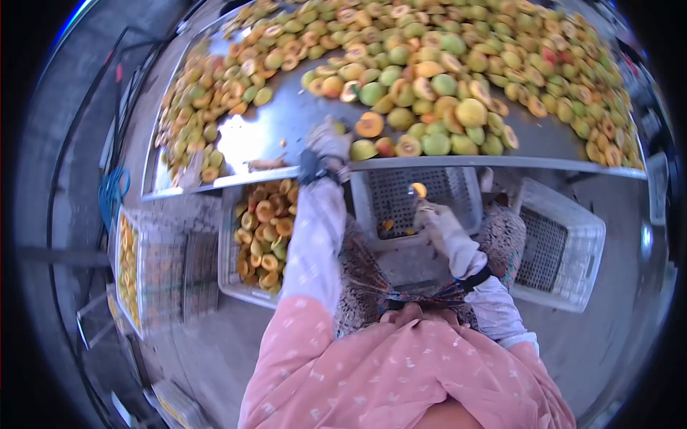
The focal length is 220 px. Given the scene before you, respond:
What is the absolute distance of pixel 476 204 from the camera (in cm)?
54.7

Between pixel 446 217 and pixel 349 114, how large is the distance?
0.37 metres

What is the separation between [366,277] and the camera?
43.3 cm

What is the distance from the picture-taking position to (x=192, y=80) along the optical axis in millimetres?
573

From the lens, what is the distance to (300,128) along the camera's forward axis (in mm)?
546

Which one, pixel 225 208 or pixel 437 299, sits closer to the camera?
pixel 437 299

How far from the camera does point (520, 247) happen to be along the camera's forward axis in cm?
34.1

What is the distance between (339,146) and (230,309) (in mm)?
1019

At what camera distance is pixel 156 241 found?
1.917ft

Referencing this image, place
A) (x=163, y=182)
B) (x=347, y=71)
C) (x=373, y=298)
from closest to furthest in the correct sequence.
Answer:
(x=373, y=298)
(x=347, y=71)
(x=163, y=182)

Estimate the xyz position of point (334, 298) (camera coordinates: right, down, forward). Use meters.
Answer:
(-0.020, 0.123, 0.294)

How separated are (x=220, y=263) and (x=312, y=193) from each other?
0.60 meters

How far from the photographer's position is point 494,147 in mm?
402

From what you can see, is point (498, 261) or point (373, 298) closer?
point (498, 261)

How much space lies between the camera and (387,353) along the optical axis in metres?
0.23

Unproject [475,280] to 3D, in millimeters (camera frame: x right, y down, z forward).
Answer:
(206, 112, 300)

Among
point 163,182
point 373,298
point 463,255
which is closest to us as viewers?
point 463,255

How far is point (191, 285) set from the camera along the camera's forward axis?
78.3 cm

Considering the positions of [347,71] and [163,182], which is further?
[163,182]

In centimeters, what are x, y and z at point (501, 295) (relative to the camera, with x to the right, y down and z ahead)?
(24.6, 13.5, 27.2)

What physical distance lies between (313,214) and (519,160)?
1.480 feet

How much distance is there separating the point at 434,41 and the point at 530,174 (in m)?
0.61

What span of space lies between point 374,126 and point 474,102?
0.23 meters
